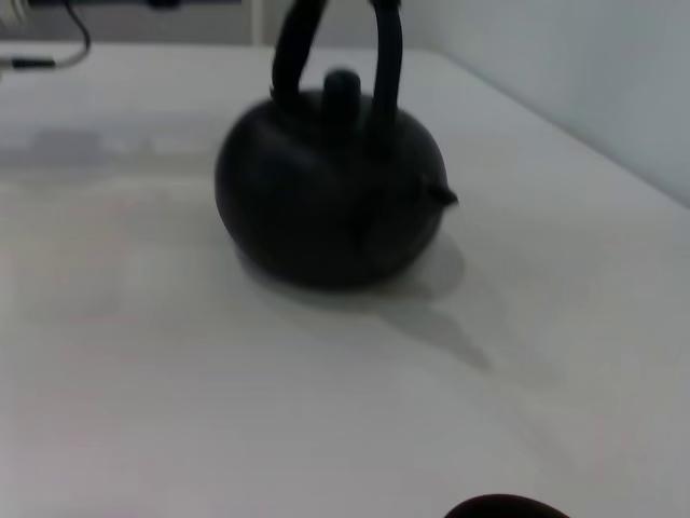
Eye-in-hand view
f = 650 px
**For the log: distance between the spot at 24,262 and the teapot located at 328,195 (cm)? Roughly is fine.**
17 cm

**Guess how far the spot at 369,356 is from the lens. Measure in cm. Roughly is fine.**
32 cm

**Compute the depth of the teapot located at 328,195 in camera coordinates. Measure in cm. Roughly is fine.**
32 cm

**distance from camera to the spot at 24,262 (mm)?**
359 mm

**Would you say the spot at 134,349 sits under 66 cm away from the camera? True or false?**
True

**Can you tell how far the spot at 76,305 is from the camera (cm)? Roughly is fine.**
33 cm

